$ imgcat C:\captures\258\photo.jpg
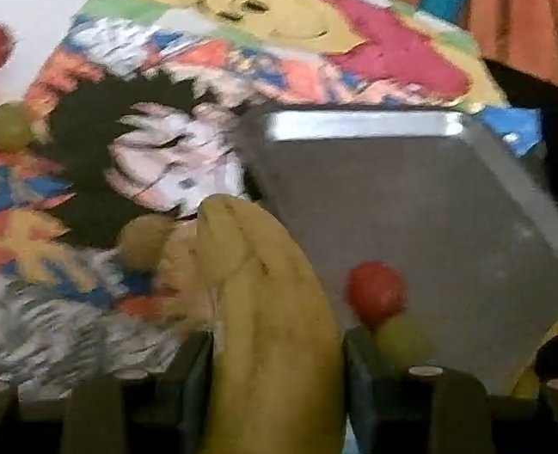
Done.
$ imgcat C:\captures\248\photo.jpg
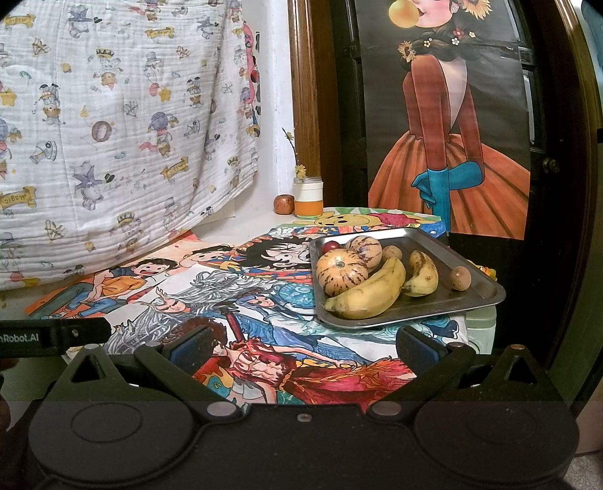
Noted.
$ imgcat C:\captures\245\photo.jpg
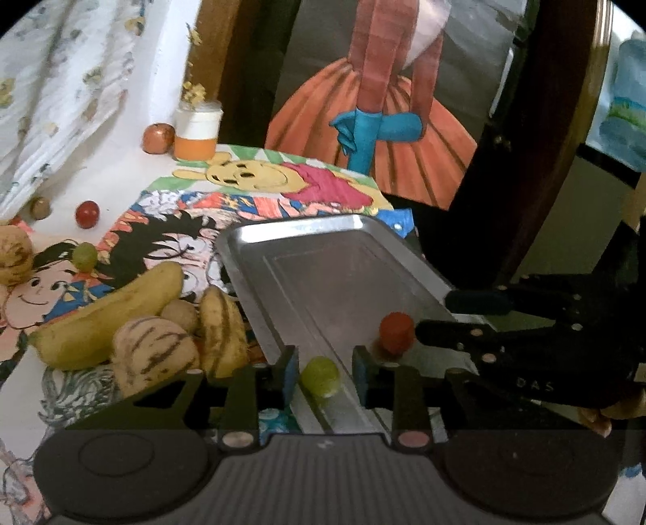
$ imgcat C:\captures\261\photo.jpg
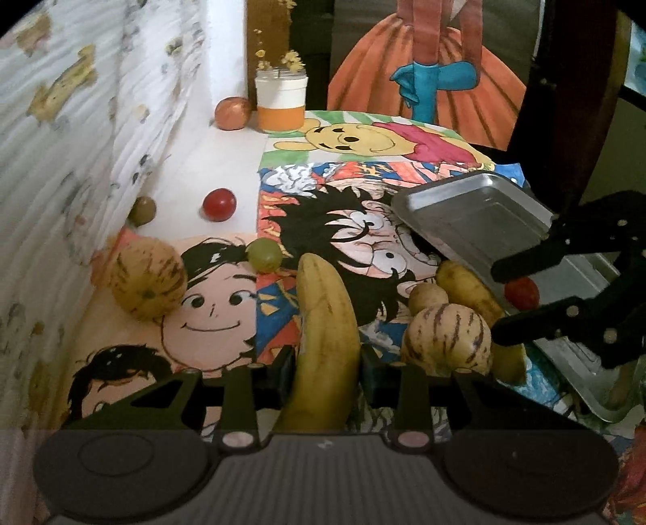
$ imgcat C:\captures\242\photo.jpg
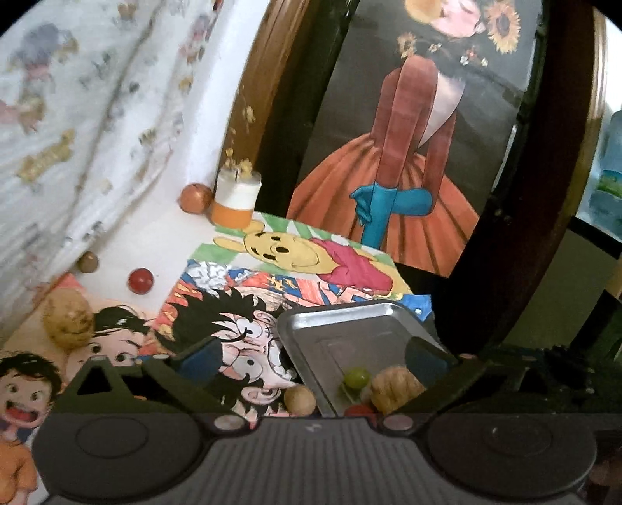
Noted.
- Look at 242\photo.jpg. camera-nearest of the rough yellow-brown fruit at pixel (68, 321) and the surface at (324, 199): The rough yellow-brown fruit at pixel (68, 321).
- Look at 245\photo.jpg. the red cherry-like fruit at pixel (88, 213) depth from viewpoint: 24.0cm.
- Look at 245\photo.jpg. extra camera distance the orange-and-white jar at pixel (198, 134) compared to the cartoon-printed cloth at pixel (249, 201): 6.5cm.
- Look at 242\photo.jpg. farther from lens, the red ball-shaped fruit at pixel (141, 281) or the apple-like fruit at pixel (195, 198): The apple-like fruit.
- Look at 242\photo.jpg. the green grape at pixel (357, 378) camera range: 26.6cm.
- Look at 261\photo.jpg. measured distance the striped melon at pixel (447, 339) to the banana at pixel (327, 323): 6.0cm.
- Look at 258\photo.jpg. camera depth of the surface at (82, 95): 37.1cm.
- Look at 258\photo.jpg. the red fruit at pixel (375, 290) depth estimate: 29.5cm.
